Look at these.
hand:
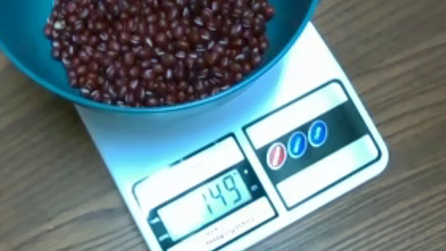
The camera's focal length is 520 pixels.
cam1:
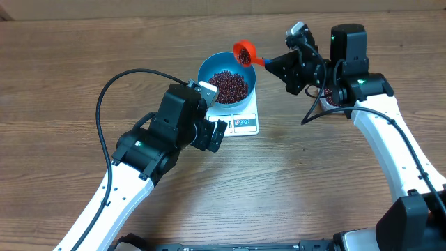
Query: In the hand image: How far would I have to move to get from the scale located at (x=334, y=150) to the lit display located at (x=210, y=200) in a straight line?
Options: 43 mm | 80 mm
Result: 80 mm
